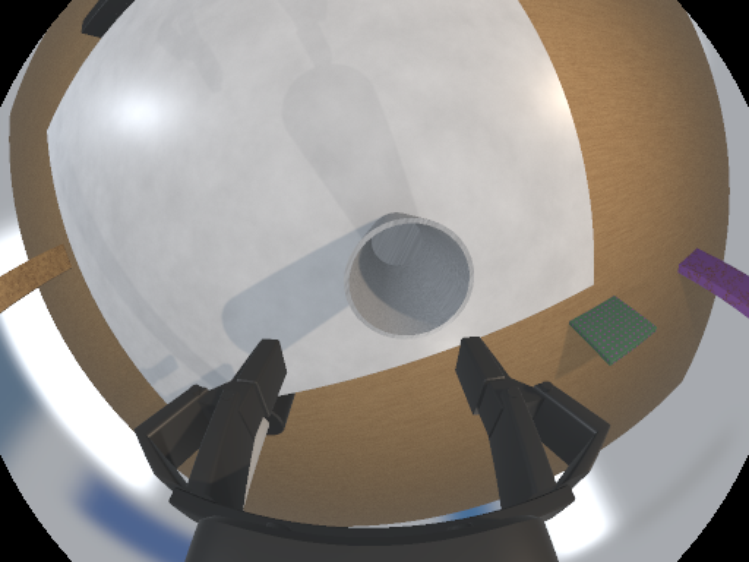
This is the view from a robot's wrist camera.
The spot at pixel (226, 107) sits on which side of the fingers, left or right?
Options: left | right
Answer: left
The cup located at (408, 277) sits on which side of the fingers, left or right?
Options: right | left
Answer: right
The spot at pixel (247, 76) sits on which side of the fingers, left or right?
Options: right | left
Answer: left
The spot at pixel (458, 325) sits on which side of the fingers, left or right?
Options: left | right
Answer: right
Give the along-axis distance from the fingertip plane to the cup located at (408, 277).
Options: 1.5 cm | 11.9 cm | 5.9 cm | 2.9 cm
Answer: 11.9 cm
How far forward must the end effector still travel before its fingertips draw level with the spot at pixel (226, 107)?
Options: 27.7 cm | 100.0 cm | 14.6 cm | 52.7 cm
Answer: 14.6 cm
